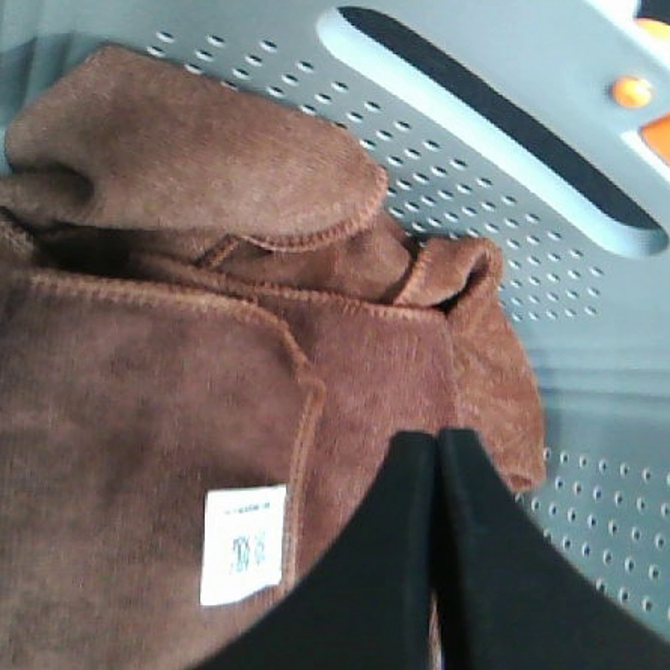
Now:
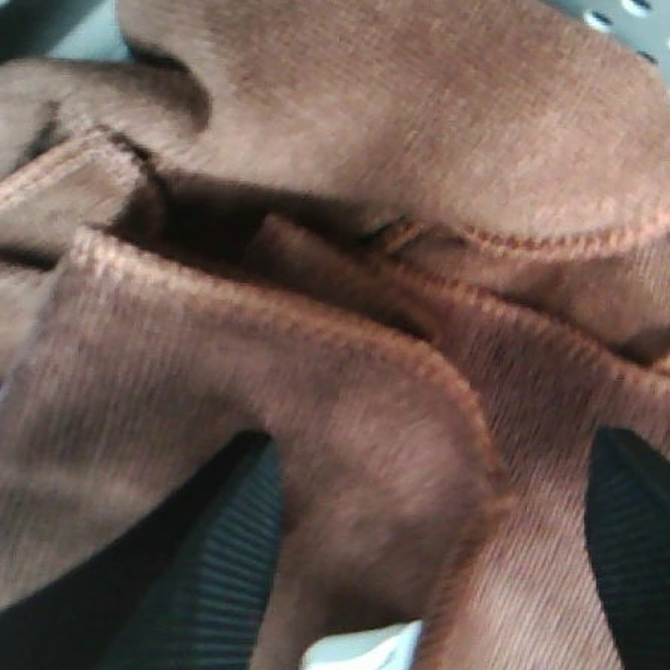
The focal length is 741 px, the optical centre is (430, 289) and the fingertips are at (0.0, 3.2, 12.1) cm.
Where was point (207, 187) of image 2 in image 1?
[83, 244]
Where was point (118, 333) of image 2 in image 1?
[52, 321]
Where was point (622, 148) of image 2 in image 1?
[335, 174]
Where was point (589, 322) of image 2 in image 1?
[354, 293]
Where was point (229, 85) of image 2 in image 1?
[101, 171]
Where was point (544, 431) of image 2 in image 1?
[341, 364]
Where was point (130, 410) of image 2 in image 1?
[68, 370]
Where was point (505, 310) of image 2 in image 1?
[299, 295]
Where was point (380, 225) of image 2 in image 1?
[204, 251]
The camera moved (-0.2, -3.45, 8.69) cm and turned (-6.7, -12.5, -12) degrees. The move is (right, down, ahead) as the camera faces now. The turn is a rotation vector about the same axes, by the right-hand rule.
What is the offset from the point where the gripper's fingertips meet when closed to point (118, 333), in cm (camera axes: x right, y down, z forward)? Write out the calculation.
Same point in image 1: (52, 321)
Lens distortion: small
Corrected for the turn = (52, 321) rotated by (6.7, 12.5, 12) degrees = (245, 178)
Parallax in y = 178 − 333 = -155 px
Pixels from centre = 178 − 289 = -111 px
Depth = (focal length × move down − pixels from centre × move ahead) / parallax = (741 × (-3.45) − (-111) × 8.69) / (-155) = (-2556.45 − (-964.59)) / (-155) = -1591.86 / (-155) = 10.3 cm
Right of the camera = (x − centre x) × depth / focal length = (118 − 430) × 10.3 / 741 = -4.3 cm
Down from the camera = (y − centre y) × depth / focal length = (333 − 289) × 10.3 / 741 = 0.6 cm
Offset = (right, down, depth) − fingertips = (-4.3, 0.6, 10.3) − (0.0, 3.2, 12.1) = (-4.3, -2.6, -1.8) cm
If I closed now, would that point be between the fingertips? no
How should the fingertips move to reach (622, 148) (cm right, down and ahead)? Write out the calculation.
Same point in image 1: (335, 174)
Lens distortion: small
Corrected for the turn = (335, 174) rotated by (6.7, 12.5, 12) degrees = (532, 83)
Parallax in x = 532 − 622 = -90 px
Pixels from centre = 532 − 430 = 102 px
Depth = (focal length × move right − pixels from centre × move ahead) / parallax = (741 × (-0.2) − 102 × 8.69) / (-90) = (-148.2 − 886.38) / (-90) = -1034.58 / (-90) = 11.5 cm
Right of the camera = (x − centre x) × depth / focal length = (622 − 430) × 11.5 / 741 = 3.0 cm
Down from the camera = (y − centre y) × depth / focal length = (148 − 289) × 11.5 / 741 = -2.2 cm
Offset = (right, down, depth) − fingertips = (3.0, -2.2, 11.5) − (0.0, 3.2, 12.1) = (3.0, -5.4, -0.6) cm
If I closed now, would that point be between the fingertips? no
